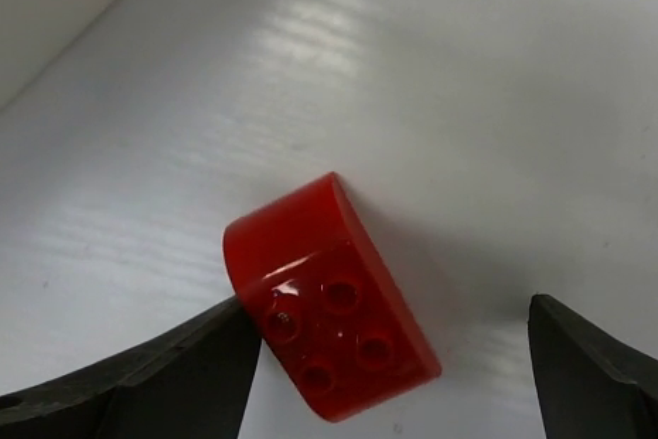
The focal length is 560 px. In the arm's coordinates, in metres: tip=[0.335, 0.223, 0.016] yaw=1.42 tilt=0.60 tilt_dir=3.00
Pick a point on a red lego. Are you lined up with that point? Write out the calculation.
Red lego: at (314, 285)
Where the gripper would land if it went straight down: (392, 306)
Gap right in the picture ~ -0.015 m
Gap up in the picture ~ 0.015 m
Picture right, in the arm's axes = (cos(yaw), sin(yaw)) = (cos(1.42), sin(1.42)) = (0.150, 0.989)
Picture up, in the arm's axes = (-sin(yaw), cos(yaw)) = (-0.989, 0.150)
Move = gap right * picture right + gap up * picture up = -0.015 * (0.150, 0.989) + 0.015 * (-0.989, 0.150) = (-0.017, -0.013) m
New position = tip + move = (0.335, 0.223) + (-0.017, -0.013) = (0.318, 0.210) m
Length of the move = sqrt((-0.017)**2 + (-0.013)**2) = 0.021 m
Lined up (within 0.02 m)? 0.021 >= 0.02, so no
